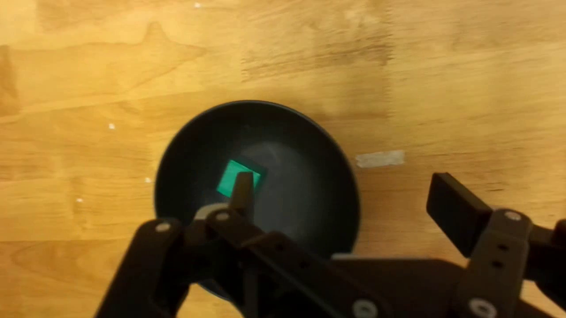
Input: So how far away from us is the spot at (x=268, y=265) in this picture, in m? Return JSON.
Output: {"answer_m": 0.08}
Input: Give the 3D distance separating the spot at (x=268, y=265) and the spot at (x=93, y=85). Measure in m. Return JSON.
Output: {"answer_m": 0.36}
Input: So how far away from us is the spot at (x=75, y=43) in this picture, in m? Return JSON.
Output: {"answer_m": 0.36}
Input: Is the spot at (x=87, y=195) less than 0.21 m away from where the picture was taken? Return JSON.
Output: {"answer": false}
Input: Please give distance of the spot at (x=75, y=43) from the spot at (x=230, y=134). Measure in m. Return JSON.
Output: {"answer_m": 0.21}
